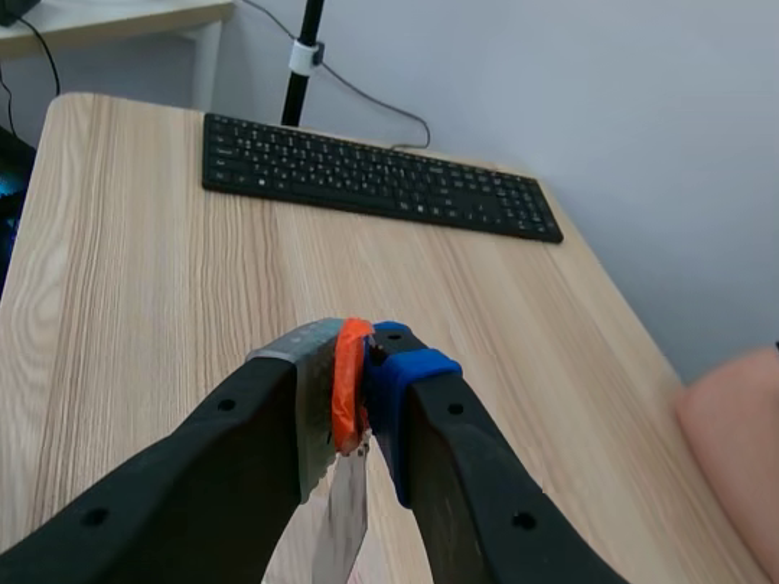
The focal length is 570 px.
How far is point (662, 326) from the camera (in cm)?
80.8
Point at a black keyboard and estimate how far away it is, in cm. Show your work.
Pixel: (375, 173)
Endpoints: (202, 151), (547, 204)
Apparent size = sqrt((547 - 202)**2 + (204 - 151)**2) = 349 px
Actual size ~ 40.9 cm
Distance from the camera = focal length * actual size / apparent size = 570 * 40.9 / 349 = 66.8 cm
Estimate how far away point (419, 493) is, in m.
0.100
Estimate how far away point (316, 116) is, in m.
0.912
